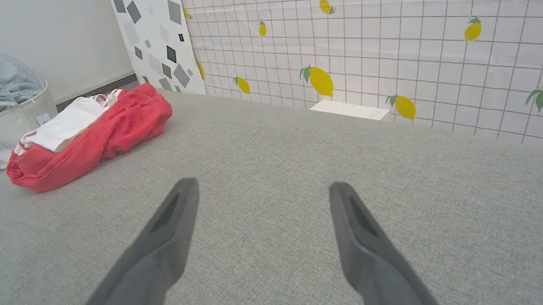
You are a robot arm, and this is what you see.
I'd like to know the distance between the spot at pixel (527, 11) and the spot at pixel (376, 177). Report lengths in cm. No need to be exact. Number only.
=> 61
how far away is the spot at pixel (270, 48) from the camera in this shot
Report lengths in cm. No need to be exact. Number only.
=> 108
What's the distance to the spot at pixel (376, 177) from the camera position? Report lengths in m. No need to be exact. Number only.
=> 0.31
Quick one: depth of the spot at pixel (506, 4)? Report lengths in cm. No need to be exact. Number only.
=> 67
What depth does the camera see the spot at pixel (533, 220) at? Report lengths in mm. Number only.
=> 245
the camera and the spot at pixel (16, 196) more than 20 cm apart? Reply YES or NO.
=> YES
